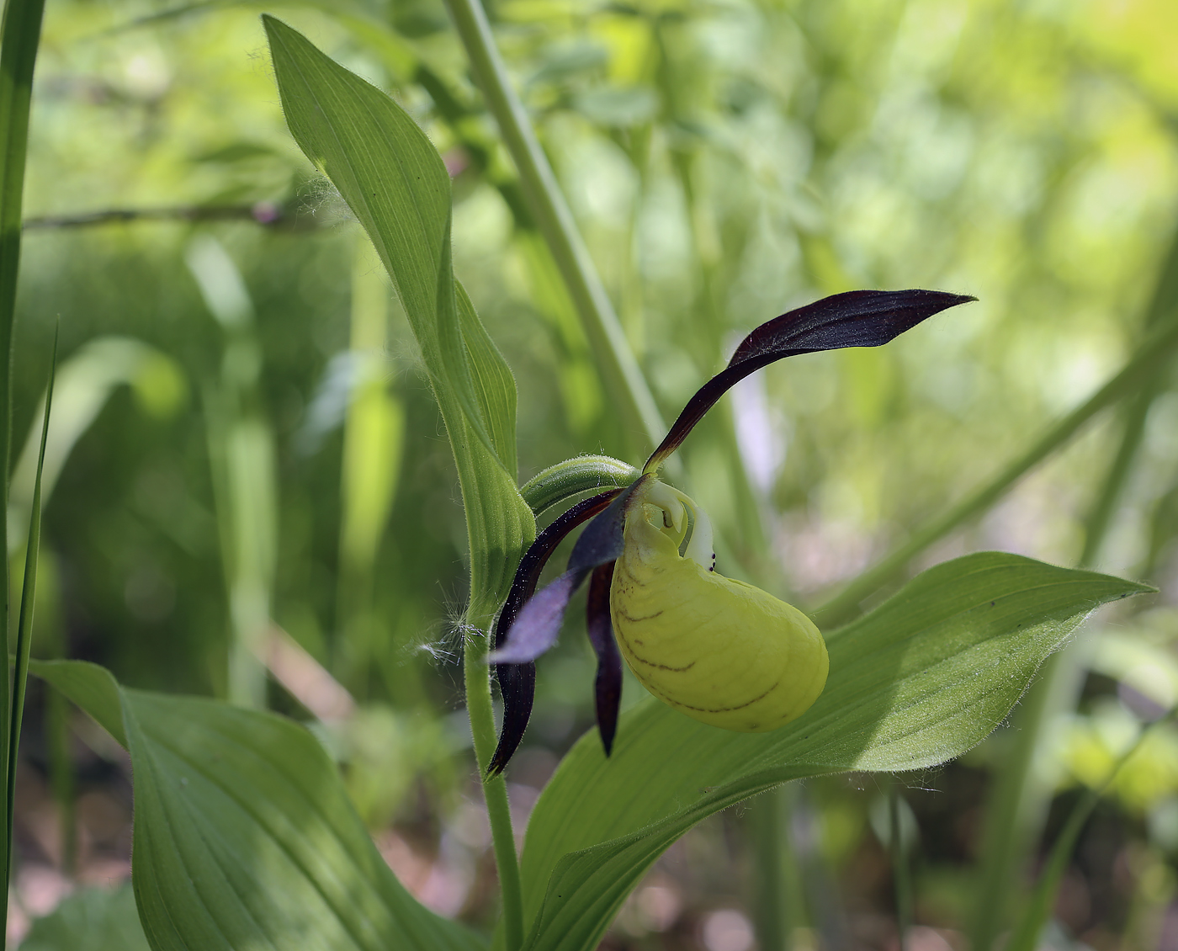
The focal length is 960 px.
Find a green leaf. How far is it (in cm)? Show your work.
Pixel: (423, 285)
Edge pixels: (267, 17), (508, 587)
Apparent size = sqrt((508 - 267)^2 + (587 - 17)^2) = 619 px
True size ≈ 8.5 cm
Depth = focal length * true size / apparent size = 960 * 8.5 / 619 = 13.2 cm
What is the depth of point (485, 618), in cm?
15.2
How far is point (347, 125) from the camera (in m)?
0.13
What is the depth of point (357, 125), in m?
0.13
